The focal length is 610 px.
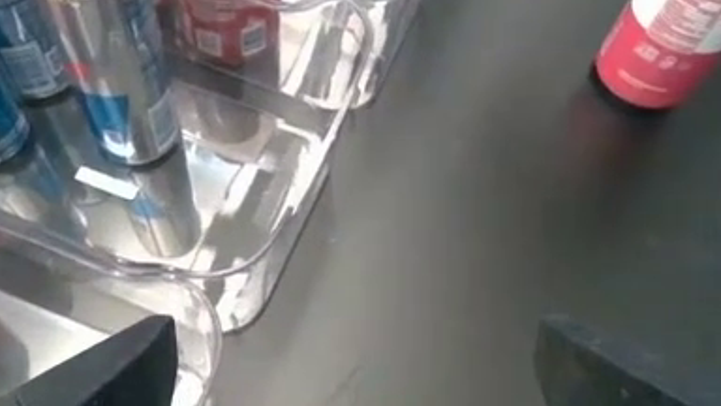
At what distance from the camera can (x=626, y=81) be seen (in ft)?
1.386

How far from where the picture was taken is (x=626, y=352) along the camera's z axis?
0.296ft

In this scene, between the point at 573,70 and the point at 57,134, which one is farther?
the point at 573,70

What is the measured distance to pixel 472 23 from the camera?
0.458 metres

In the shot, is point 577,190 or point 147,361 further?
point 577,190

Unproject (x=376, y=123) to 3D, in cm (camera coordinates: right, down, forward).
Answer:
(0.9, -5.1, 40.2)

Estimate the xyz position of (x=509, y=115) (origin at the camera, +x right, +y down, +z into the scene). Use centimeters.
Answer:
(9.8, -5.7, 41.8)

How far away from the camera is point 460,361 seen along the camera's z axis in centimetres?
32.6

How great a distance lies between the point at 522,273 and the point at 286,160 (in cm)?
15.6

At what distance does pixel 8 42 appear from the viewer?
1.092ft

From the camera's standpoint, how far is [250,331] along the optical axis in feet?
1.050

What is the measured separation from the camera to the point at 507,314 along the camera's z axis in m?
0.344

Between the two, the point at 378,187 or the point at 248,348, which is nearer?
the point at 248,348

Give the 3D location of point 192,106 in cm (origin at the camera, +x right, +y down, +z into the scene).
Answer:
(-10.9, -6.2, 39.1)

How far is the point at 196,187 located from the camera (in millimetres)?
361

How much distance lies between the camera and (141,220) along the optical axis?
345mm

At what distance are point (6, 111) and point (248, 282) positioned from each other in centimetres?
17.0

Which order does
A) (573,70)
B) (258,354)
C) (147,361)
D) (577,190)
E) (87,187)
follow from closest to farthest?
(147,361)
(258,354)
(87,187)
(577,190)
(573,70)

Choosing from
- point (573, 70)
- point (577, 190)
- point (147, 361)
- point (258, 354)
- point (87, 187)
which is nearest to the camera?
point (147, 361)

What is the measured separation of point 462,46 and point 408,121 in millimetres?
81

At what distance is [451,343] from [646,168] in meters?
0.183

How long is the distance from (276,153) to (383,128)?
72 mm

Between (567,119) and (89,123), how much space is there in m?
0.304
